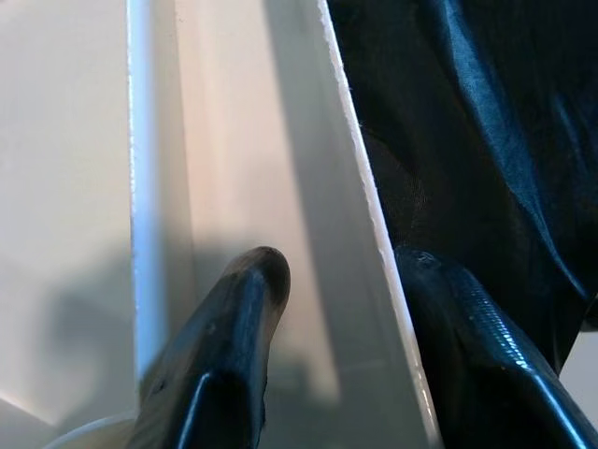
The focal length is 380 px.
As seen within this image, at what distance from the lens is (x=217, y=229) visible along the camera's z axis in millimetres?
127

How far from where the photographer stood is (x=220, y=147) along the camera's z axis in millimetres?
136

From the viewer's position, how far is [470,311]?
0.065 m

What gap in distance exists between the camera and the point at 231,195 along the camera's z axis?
0.129 meters

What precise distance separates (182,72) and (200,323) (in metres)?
0.116

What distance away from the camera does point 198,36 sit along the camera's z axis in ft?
0.506

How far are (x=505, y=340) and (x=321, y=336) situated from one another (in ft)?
0.190

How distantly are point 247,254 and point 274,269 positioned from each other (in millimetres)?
21

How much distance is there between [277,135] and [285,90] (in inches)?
0.80

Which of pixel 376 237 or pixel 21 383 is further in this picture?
pixel 21 383

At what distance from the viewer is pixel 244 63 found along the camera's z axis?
6.04 inches

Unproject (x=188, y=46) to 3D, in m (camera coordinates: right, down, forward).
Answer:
(-0.046, -0.071, 0.153)

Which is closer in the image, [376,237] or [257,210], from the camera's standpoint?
[376,237]

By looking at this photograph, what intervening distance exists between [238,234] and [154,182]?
0.033m

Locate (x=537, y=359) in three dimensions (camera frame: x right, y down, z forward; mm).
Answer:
(39, 23, 63)

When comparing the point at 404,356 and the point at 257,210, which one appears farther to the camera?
the point at 257,210

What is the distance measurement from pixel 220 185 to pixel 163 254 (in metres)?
0.042

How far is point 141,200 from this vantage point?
0.096 meters

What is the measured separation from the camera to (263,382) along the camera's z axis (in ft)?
0.241

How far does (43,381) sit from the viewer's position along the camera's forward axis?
13.7cm

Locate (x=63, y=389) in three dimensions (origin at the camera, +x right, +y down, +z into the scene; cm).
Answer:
(-8.6, 6.0, 13.6)
